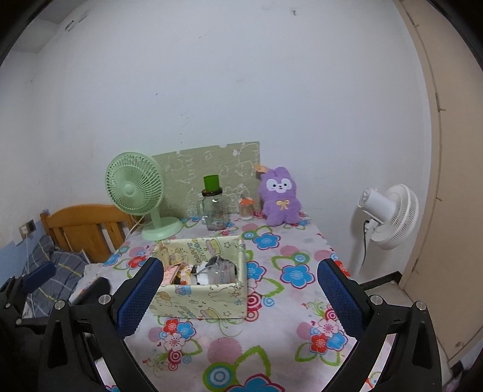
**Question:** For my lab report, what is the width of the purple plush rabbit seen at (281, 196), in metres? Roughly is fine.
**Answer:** About 0.13 m across.

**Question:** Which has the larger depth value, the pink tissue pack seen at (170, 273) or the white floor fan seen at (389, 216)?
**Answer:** The white floor fan lies farther out.

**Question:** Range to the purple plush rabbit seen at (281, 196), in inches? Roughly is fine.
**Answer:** I'd estimate 25 in.

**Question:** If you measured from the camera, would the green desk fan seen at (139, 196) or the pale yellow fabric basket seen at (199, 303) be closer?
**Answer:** It looks like the pale yellow fabric basket is nearer.

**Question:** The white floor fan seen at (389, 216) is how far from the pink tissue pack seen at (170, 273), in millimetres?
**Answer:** About 785 mm.

